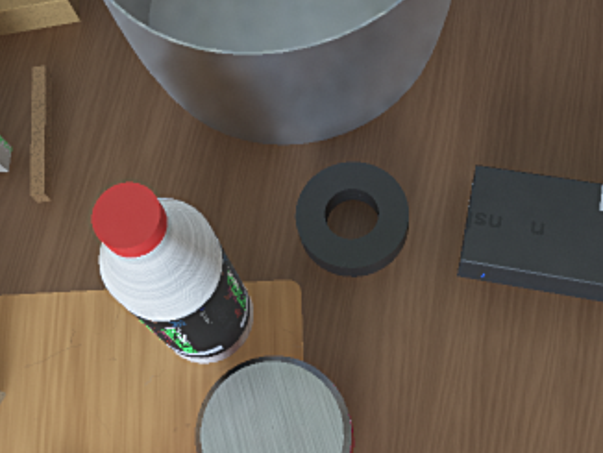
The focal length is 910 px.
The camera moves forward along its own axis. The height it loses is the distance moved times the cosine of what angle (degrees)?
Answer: 20°
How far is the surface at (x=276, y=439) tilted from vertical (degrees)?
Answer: 90°
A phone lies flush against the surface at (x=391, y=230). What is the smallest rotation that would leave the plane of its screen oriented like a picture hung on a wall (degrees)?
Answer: 89°
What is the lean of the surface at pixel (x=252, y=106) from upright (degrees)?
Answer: 3°
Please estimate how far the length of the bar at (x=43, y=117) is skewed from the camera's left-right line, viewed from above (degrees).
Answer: 85°
